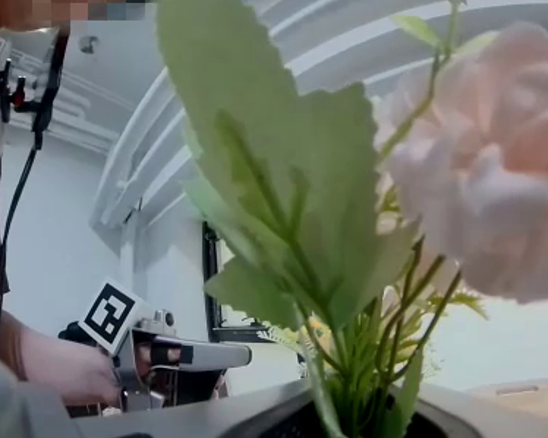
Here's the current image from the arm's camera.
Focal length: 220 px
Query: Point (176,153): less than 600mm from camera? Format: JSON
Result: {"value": false}
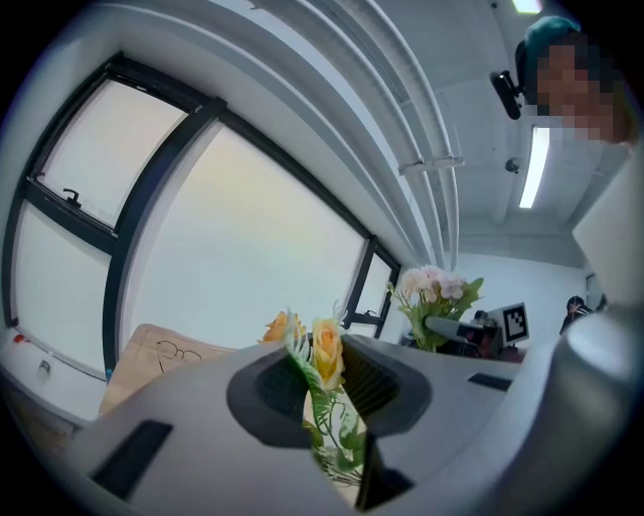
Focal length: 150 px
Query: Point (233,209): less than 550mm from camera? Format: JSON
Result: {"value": false}
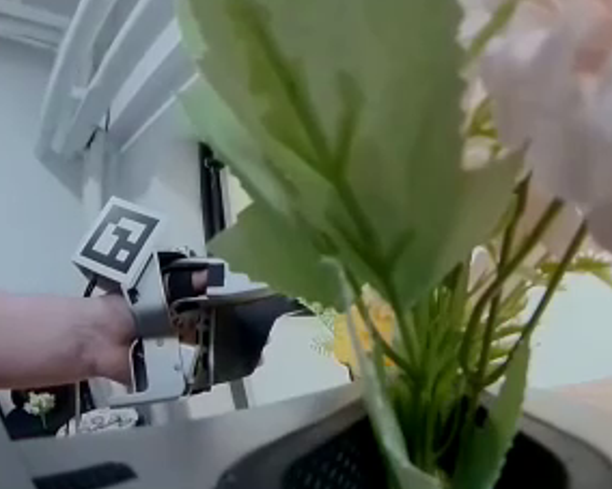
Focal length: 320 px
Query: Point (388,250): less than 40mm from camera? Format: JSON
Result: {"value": false}
